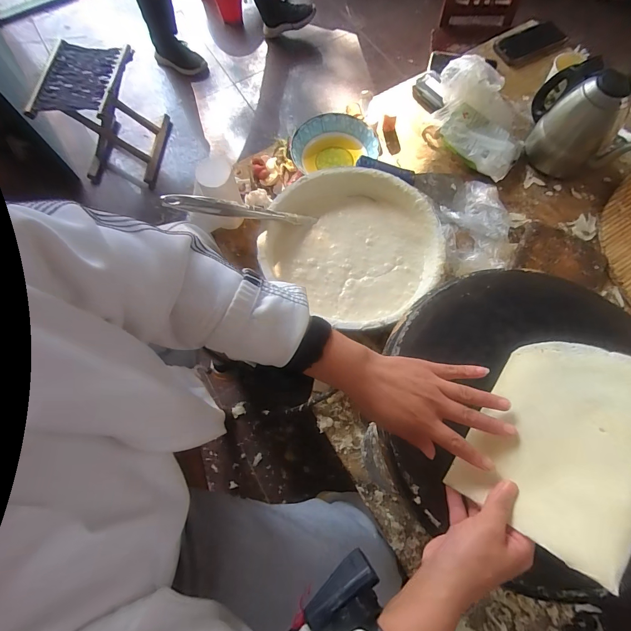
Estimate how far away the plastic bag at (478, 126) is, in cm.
70.2
